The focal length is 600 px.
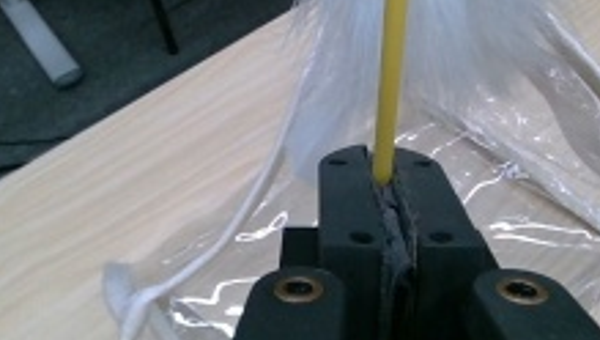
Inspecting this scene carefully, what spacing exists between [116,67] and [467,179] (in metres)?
1.25

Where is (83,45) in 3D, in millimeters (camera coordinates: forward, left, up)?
(1540, 552, 319)

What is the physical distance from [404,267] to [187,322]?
0.29 metres

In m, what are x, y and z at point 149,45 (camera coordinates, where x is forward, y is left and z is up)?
(1.515, 0.378, 0.314)

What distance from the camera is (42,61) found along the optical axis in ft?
4.82

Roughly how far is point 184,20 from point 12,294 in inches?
49.23

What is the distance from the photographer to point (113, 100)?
4.639 ft

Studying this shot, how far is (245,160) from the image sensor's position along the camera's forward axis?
43.1cm

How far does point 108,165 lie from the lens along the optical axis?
1.453 ft

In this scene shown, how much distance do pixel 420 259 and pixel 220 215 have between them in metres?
0.33

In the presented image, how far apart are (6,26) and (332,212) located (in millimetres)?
1765

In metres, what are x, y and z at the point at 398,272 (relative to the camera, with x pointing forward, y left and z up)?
(0.088, -0.015, -0.015)

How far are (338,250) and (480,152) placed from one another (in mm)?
346

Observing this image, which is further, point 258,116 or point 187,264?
point 258,116

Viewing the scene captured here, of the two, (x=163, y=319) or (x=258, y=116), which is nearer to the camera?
(x=163, y=319)

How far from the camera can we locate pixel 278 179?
1.358ft

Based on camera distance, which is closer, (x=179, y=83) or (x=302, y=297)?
(x=302, y=297)

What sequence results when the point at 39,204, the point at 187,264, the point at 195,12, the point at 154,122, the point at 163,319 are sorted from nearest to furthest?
1. the point at 163,319
2. the point at 187,264
3. the point at 39,204
4. the point at 154,122
5. the point at 195,12

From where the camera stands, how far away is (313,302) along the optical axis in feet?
0.23

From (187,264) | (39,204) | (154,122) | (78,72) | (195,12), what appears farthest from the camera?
(195,12)

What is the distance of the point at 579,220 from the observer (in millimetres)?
369

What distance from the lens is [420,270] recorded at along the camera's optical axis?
81 mm

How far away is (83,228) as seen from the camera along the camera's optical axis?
0.41m
